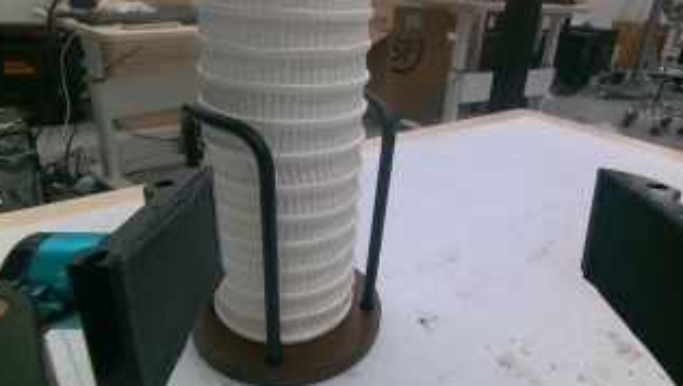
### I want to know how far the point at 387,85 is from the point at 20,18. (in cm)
195.0cm.

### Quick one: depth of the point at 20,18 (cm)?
246.8cm.

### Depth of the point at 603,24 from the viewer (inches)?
177.6in.

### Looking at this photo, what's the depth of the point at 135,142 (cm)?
229.0cm.

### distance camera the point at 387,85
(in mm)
2679mm.

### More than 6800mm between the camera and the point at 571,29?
Nope.

